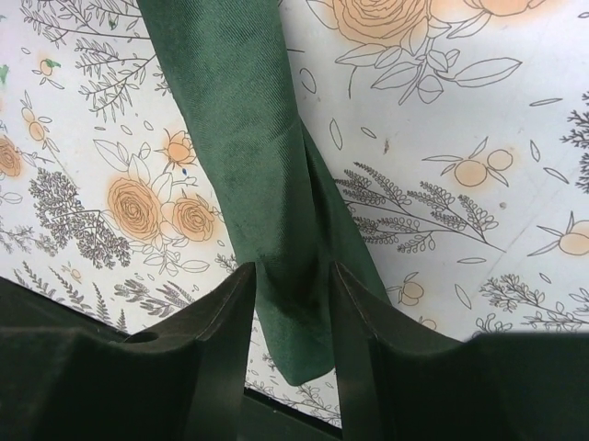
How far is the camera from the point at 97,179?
0.704 ft

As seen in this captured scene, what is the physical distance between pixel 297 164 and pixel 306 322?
0.071 metres

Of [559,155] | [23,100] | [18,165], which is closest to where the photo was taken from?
[559,155]

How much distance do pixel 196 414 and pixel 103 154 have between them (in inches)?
7.18

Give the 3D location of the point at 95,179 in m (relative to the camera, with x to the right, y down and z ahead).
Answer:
(-0.120, -0.027, 0.215)

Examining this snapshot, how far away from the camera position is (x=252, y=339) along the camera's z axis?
0.221m

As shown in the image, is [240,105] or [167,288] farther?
[167,288]

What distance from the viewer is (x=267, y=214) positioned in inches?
5.60

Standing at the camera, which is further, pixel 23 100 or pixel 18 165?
pixel 18 165

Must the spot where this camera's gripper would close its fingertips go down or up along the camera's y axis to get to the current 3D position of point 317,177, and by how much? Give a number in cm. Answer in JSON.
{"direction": "up", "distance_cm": 3.9}

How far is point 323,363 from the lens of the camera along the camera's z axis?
0.174 m

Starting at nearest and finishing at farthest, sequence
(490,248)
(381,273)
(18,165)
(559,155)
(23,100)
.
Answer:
(559,155)
(490,248)
(381,273)
(23,100)
(18,165)

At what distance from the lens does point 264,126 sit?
0.131 m

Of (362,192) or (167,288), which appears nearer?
(362,192)

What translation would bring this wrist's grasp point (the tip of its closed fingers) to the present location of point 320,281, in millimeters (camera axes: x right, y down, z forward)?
(13, 6, 9)

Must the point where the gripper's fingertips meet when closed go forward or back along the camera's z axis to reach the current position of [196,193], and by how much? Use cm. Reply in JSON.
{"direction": "forward", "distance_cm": 4.2}

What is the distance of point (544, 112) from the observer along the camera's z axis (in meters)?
0.124

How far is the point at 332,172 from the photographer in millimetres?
160

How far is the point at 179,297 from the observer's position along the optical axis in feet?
0.753

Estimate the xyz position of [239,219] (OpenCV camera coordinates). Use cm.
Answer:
(-2.3, -0.2, 15.0)

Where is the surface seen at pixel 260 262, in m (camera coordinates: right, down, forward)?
(-0.014, 0.016, 0.152)

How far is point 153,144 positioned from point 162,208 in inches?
1.42

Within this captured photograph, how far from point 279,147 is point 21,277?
275 millimetres

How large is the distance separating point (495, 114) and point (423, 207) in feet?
0.143

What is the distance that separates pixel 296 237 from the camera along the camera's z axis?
14.4 cm

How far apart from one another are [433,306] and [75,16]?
0.731 feet

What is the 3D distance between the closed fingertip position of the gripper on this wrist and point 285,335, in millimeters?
35
